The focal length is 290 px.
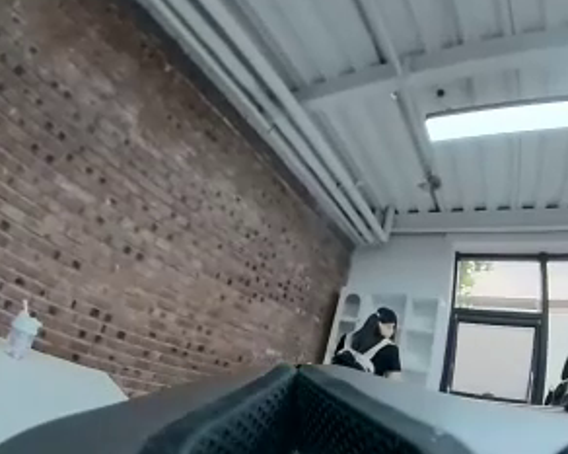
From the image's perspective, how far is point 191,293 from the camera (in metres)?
1.720

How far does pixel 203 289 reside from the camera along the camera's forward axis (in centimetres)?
178.7

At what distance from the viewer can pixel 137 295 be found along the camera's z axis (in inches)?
56.98

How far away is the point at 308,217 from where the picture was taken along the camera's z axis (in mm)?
2719

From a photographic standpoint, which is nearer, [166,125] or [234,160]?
[166,125]

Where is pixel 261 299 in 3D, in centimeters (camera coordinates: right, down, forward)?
(-17.2, 55.1, 220.6)

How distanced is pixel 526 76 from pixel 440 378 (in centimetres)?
269.5

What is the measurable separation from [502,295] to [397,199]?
59.98 inches

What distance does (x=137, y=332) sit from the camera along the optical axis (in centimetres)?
143.5

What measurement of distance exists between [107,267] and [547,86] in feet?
9.184

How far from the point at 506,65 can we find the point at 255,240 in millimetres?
1968

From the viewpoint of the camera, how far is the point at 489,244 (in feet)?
8.859

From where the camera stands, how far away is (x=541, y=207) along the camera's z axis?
236.2cm

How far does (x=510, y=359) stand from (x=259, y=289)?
256.6 centimetres

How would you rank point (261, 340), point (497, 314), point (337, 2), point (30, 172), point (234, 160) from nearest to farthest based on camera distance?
point (30, 172), point (337, 2), point (234, 160), point (261, 340), point (497, 314)

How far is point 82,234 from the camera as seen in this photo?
1.233 metres

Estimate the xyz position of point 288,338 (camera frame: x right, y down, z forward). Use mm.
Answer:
(40, 965, 2462)

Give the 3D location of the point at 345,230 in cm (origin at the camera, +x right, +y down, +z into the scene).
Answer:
(69.8, 4.5, 329.3)

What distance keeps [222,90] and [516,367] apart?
3.591 metres

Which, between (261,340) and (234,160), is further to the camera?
(261,340)

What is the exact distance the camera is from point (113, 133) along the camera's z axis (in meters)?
1.340

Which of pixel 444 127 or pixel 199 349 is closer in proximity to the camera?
pixel 444 127

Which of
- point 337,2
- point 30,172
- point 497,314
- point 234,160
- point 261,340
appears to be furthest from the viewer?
point 497,314
